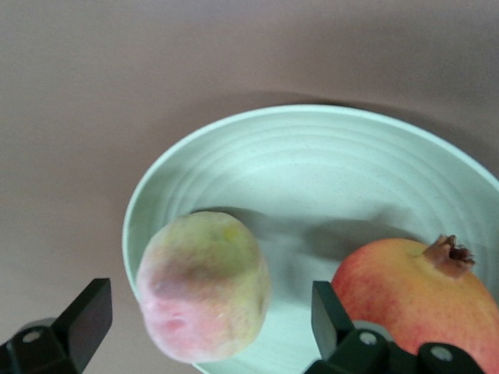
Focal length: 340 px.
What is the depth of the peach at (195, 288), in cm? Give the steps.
Real size ≈ 7.0 cm
Opposite edges: (139, 303), (268, 271)
Size in pixels = √((268 - 139)² + (303 - 271)²) = 133 px
Depth = focal length × real size / size in pixels = 340 × 7.0 / 133 = 17.9 cm
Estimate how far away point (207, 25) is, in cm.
17.0
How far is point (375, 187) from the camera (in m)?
0.178
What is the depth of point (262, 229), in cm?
20.8
